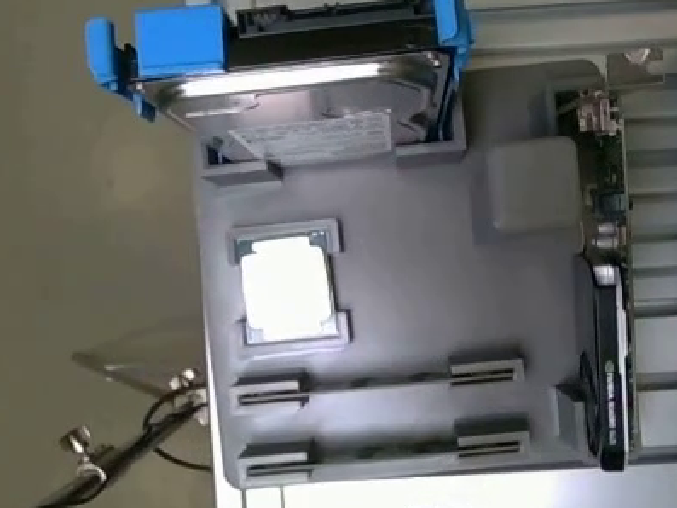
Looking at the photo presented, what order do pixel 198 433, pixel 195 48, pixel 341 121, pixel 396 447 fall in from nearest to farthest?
1. pixel 195 48
2. pixel 341 121
3. pixel 396 447
4. pixel 198 433

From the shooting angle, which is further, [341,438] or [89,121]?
[89,121]

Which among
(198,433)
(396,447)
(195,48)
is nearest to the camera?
(195,48)

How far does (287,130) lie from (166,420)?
54.0 cm

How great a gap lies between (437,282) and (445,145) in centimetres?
7.4

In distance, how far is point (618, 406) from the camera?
268mm

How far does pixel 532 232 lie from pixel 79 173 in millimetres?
1197

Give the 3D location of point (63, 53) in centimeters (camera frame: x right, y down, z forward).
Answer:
(-50.3, -36.8, 128.5)

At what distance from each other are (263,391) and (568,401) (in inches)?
5.89

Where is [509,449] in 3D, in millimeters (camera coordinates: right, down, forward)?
(84, 96, 322)

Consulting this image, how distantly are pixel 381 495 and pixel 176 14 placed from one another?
0.261m

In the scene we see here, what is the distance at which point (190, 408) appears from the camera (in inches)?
31.88

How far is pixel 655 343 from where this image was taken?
34.3cm

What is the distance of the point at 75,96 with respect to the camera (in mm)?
1279

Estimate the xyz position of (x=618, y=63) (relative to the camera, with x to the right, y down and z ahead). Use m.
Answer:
(0.092, -0.063, 0.216)

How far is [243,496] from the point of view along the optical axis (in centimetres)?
36.4

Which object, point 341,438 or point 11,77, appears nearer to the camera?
point 341,438

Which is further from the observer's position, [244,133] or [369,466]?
[369,466]

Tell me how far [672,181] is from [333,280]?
18.7 cm

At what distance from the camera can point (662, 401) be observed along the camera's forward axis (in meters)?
0.342

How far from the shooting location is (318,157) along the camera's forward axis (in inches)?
12.87

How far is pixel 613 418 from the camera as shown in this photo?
0.269m

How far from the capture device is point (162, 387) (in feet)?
4.057
